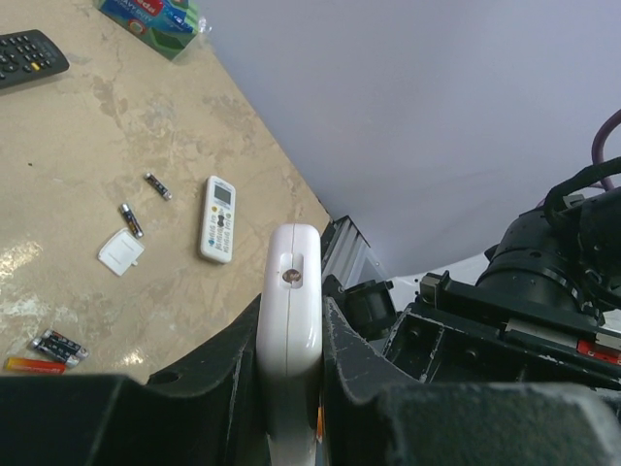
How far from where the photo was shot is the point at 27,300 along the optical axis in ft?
1.11

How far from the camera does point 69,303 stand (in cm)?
36.4

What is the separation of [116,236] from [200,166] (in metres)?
0.19

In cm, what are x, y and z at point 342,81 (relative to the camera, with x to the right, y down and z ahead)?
(4.8, -29.2, 71.0)

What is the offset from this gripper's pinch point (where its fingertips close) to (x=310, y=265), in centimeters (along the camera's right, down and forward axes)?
(0.6, -1.6, -4.0)

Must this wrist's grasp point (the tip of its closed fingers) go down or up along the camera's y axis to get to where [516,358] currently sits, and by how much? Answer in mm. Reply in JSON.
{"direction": "down", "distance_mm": 32}

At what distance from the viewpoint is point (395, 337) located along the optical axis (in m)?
0.20

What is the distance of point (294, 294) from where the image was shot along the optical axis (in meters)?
0.10

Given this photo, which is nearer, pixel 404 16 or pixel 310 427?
pixel 310 427

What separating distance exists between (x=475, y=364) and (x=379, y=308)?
37.7 cm

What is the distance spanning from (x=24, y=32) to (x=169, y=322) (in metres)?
0.35

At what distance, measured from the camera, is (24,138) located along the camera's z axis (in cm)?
38.6

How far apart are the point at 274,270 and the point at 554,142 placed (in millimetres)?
720

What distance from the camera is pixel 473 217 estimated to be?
77.7 cm

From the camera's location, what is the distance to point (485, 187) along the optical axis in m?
0.74

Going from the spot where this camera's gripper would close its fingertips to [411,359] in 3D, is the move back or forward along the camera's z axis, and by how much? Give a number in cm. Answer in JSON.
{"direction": "forward", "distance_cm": 4.7}

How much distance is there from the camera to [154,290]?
440 mm

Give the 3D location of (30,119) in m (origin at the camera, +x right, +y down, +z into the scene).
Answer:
(-0.304, -0.123, 0.397)

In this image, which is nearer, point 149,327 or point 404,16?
point 149,327

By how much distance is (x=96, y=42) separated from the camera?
19.79 inches

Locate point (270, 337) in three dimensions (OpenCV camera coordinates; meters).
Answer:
(-0.012, 0.025, 0.094)

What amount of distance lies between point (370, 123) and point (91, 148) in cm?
48.7

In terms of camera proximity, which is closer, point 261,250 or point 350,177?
point 261,250

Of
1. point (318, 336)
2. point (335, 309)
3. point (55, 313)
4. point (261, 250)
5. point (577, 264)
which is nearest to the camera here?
point (318, 336)

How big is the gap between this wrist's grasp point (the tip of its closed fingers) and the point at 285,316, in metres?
0.05

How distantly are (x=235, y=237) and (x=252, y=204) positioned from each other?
0.280 feet

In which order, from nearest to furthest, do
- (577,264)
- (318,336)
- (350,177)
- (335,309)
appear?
1. (318,336)
2. (335,309)
3. (577,264)
4. (350,177)
